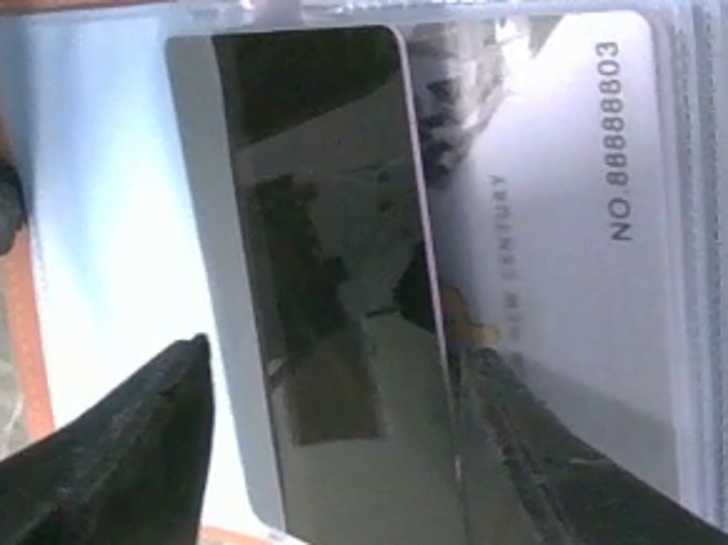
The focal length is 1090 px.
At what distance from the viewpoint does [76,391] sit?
21.3cm

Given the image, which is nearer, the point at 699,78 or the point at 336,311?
the point at 699,78

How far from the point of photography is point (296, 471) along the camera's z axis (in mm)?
175

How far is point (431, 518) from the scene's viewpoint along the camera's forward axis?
0.159 meters

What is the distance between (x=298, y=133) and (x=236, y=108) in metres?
0.012

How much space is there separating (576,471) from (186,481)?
0.046 m

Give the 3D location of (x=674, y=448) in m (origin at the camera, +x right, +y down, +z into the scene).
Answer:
(0.039, 0.022, 0.136)

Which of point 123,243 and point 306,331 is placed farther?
point 123,243

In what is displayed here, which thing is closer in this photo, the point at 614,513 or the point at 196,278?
the point at 614,513

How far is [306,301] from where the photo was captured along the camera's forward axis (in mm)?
159

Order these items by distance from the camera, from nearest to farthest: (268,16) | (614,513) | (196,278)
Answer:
(614,513) < (268,16) < (196,278)

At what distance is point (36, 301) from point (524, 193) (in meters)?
0.119

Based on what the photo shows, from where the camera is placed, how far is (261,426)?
176 mm

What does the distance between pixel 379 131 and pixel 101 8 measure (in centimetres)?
6.8

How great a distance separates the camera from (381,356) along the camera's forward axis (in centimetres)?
15.4

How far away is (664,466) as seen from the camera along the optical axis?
0.138 meters

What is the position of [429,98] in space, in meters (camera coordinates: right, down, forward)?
(0.008, -0.022, 0.135)

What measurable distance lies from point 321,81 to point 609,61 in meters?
0.040

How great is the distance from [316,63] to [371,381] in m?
0.046

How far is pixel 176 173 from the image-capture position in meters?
0.176

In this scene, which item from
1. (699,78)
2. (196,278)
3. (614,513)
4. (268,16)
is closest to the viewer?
(614,513)

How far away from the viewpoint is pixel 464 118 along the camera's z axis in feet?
0.436

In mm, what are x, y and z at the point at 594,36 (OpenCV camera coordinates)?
(26, -26, 120)
